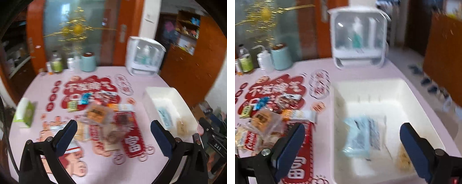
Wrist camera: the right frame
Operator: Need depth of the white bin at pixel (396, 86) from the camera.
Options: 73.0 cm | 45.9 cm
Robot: 45.9 cm
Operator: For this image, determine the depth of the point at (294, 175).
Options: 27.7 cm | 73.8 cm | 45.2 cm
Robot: 27.7 cm
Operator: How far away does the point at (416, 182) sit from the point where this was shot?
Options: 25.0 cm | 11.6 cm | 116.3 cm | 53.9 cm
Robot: 25.0 cm
